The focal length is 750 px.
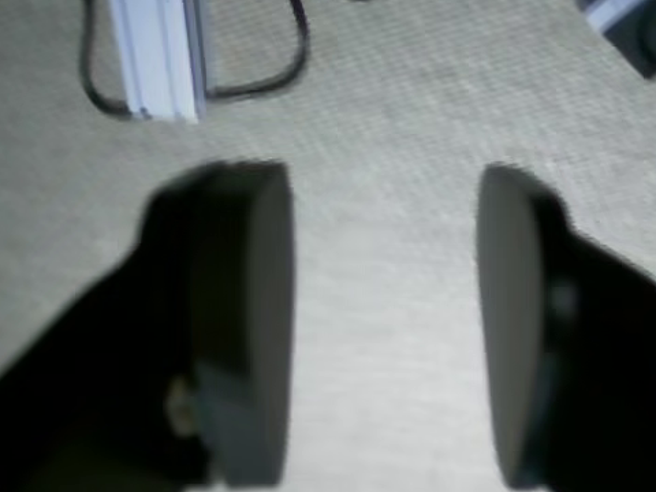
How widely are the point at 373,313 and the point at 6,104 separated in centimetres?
45.6

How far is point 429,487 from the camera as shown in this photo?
105.6 cm

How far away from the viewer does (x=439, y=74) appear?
0.68 meters

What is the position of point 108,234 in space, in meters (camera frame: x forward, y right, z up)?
(0.912, -0.258, 0.012)

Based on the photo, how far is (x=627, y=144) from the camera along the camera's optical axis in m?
0.69

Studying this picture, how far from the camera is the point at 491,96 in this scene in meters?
0.69

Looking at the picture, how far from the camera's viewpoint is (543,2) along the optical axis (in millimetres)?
630

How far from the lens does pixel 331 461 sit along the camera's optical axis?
105.5 centimetres

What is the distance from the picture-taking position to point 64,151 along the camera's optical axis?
0.85 meters

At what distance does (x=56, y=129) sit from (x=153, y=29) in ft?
0.81

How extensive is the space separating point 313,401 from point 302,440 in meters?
0.09

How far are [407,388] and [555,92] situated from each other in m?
0.43

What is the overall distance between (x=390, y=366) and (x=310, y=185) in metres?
0.27

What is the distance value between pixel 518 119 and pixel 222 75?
0.921ft

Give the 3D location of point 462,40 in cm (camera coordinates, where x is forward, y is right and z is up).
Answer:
(66.1, 12.0, 18.0)

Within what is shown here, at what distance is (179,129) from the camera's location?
807 millimetres

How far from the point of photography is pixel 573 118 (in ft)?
2.25

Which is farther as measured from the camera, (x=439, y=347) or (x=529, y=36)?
(x=439, y=347)

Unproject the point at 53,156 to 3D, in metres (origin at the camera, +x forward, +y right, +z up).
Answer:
(0.857, -0.300, 0.097)

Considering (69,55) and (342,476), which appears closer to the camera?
(69,55)

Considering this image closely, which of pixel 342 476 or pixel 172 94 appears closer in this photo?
pixel 172 94
